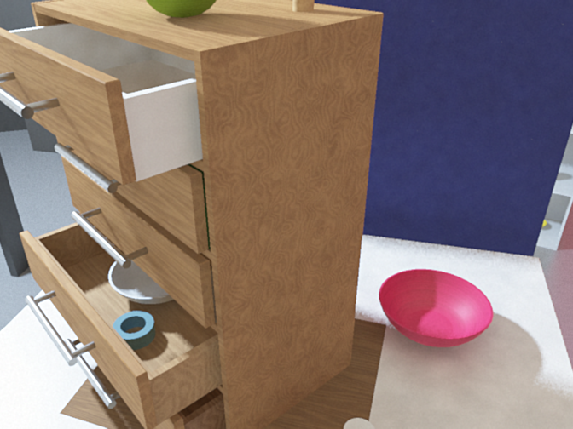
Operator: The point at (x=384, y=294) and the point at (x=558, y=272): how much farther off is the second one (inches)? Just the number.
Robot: 54.0
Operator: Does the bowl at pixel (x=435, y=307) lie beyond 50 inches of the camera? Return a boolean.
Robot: False
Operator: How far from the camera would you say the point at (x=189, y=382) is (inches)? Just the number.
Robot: 21.4
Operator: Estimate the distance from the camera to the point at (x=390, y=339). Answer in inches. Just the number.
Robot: 31.3
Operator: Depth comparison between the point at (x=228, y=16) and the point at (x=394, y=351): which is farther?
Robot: point at (x=394, y=351)
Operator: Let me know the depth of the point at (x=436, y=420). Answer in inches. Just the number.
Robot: 26.4
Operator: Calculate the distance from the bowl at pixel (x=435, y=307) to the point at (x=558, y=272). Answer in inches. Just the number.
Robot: 63.4
